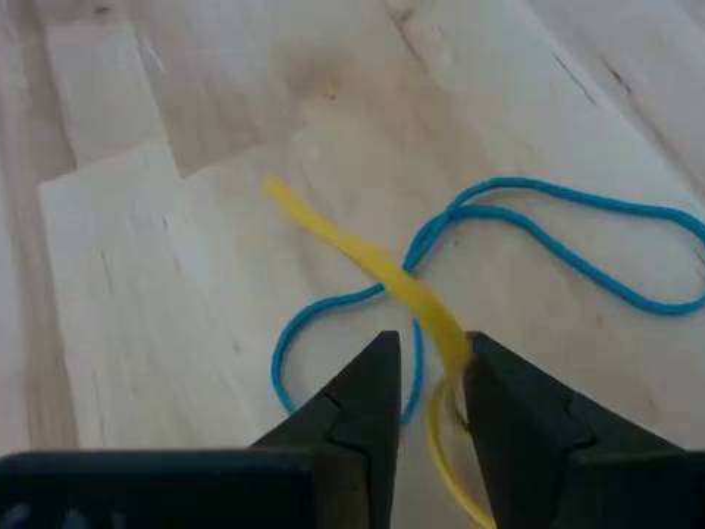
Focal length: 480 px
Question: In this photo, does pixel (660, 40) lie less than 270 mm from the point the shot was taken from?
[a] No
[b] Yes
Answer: b

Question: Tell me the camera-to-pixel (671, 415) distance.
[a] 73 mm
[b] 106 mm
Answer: b

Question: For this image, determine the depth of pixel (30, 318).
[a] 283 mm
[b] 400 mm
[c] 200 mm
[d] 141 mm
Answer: d

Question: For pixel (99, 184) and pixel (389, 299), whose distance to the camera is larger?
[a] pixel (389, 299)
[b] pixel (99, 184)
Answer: b

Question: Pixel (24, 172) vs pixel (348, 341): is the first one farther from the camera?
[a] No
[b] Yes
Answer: b

